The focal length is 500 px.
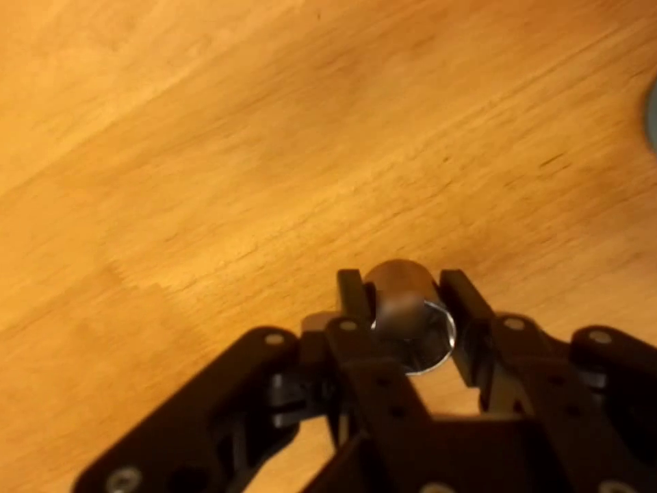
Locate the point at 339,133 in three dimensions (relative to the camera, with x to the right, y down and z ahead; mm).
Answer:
(5, -54, 242)

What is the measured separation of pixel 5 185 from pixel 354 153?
0.18 metres

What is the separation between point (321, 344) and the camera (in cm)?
12.6

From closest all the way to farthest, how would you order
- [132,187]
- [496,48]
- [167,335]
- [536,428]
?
[536,428], [496,48], [132,187], [167,335]

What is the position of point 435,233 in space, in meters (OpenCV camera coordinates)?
(0.054, -0.006, 0.254)

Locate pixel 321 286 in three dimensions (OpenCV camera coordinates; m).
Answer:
(-0.004, 0.021, 0.266)

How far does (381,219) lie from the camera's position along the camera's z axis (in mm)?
253

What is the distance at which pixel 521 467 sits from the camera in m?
0.08

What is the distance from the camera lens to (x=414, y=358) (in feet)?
0.51

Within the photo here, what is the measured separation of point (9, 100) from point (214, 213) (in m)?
0.11

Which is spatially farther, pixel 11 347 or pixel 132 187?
pixel 11 347

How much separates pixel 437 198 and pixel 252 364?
0.16 meters

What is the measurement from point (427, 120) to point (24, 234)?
0.22 metres

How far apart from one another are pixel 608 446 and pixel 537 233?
18.7cm

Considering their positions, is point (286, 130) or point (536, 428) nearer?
point (536, 428)

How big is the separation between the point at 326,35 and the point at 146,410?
9.11 inches

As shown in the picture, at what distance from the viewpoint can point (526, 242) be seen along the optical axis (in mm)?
253

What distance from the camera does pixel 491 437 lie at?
0.300 ft

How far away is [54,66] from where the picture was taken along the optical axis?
23.9 cm

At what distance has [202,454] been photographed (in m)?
0.08

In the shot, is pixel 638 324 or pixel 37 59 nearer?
pixel 37 59

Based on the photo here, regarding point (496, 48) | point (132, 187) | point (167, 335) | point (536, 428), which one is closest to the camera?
point (536, 428)

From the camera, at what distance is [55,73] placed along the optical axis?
0.786ft
